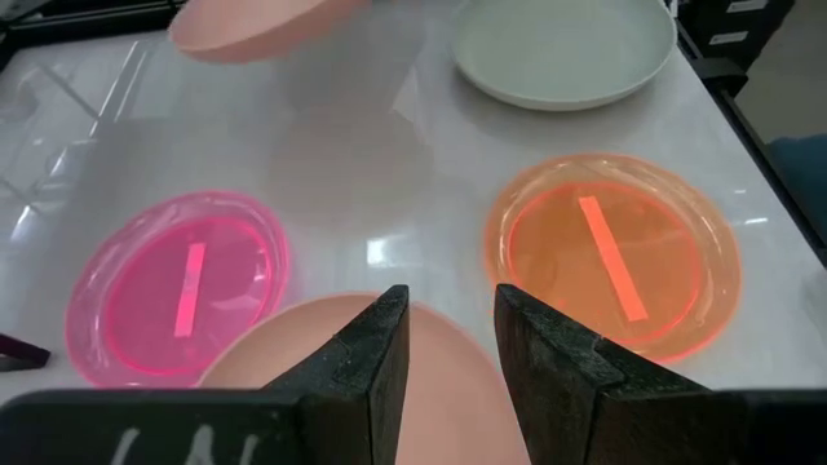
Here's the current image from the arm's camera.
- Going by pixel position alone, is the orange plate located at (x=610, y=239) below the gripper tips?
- No.
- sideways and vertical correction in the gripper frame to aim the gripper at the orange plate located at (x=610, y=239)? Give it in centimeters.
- Right 12.0cm / down 4.3cm.
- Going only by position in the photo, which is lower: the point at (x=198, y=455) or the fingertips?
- The point at (x=198, y=455).
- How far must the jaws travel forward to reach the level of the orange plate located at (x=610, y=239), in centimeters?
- 16.9cm.
